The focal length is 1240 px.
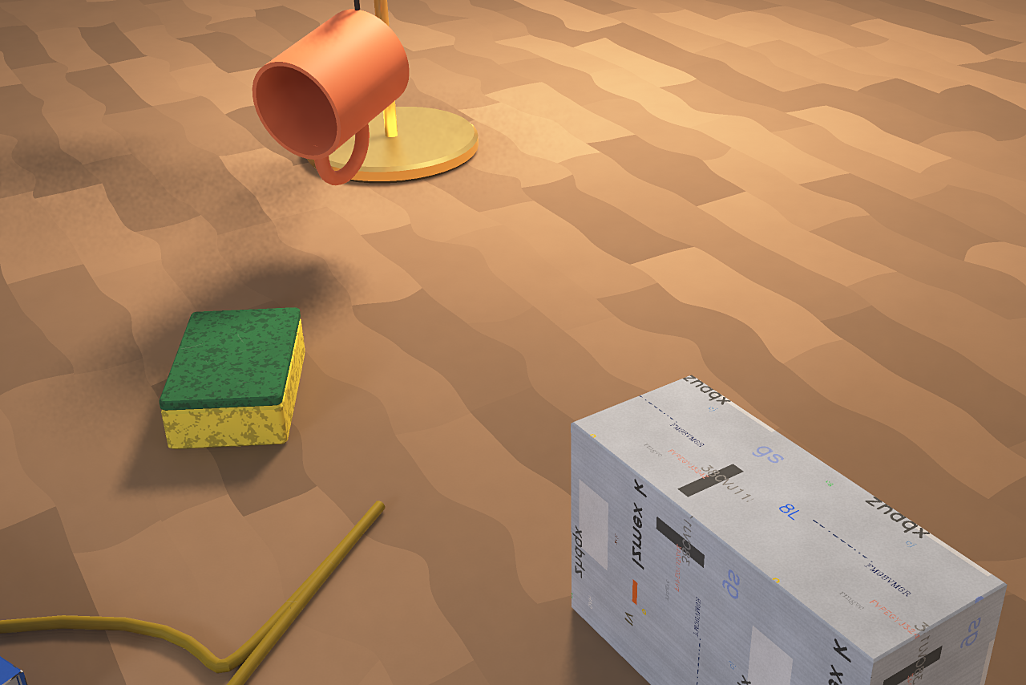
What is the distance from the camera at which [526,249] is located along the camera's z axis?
88.0 centimetres

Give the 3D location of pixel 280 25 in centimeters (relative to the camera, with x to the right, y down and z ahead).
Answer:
(-26.0, -35.4, 138.5)

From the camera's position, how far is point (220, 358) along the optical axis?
70.0 cm

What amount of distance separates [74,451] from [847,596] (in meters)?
0.441

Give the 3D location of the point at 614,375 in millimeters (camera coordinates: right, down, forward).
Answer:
(60, 20, 733)

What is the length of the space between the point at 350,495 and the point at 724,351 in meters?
0.251

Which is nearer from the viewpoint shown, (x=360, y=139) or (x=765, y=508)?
(x=765, y=508)

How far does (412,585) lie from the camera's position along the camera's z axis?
0.579 m

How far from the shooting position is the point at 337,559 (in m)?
0.589

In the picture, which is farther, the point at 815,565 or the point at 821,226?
the point at 821,226

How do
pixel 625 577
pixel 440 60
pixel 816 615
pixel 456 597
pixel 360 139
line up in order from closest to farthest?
pixel 816 615 < pixel 625 577 < pixel 456 597 < pixel 360 139 < pixel 440 60

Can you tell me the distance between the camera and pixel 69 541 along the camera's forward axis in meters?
0.614

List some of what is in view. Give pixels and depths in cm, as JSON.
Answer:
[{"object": "mug", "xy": [348, 79], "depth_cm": 78.9}]

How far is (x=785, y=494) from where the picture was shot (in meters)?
0.465

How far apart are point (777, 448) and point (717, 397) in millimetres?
42

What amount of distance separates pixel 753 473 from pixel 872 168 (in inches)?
22.87

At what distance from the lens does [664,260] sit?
0.860 metres

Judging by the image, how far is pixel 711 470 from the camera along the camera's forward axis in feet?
1.573
